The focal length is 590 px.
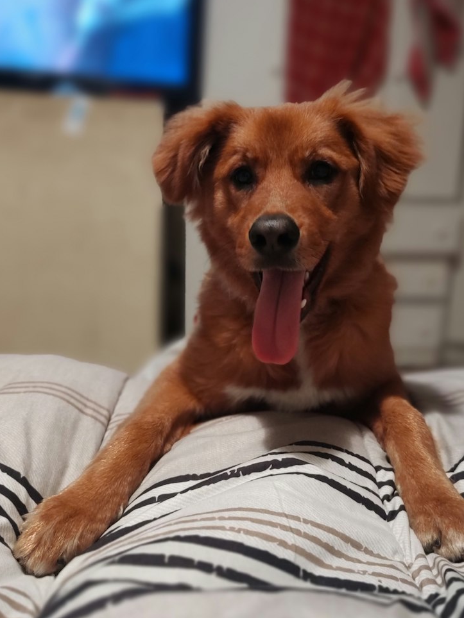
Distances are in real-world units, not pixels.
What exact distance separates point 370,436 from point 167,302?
754mm

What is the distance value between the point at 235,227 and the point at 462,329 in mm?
2069

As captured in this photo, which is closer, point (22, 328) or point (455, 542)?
point (455, 542)

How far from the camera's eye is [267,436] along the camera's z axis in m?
0.86

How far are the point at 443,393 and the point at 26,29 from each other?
207 centimetres

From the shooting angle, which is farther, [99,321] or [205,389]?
[99,321]

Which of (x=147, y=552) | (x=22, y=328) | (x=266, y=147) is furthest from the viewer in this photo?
(x=22, y=328)

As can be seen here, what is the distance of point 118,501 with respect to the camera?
2.59 feet

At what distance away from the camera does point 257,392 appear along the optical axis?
969 mm

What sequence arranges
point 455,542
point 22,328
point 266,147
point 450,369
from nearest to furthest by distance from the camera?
point 455,542 → point 266,147 → point 450,369 → point 22,328

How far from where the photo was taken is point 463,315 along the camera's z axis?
267 centimetres

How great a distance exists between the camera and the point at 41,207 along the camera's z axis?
2.05 metres

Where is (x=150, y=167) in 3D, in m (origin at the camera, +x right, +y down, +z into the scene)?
(-0.13, -0.24, 0.98)

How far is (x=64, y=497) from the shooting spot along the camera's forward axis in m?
0.77

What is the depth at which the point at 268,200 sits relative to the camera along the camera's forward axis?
0.86 m

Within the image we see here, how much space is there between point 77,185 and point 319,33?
114 centimetres

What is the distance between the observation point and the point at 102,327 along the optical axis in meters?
1.80

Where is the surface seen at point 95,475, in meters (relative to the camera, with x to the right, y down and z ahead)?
(-0.18, 0.22, 0.81)

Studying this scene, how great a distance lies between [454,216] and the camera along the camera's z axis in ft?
8.42

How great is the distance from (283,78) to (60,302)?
4.02ft

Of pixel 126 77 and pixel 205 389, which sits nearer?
pixel 205 389

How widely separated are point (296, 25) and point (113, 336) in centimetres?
149

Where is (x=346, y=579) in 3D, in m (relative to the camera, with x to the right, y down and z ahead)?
(0.12, 0.28, 0.62)
